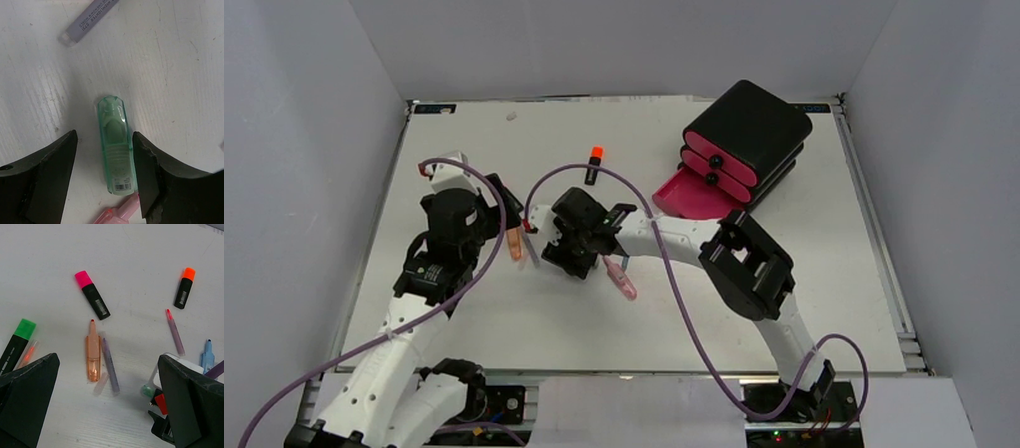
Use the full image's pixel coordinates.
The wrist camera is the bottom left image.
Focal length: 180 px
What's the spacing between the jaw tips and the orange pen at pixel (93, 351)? 185 mm
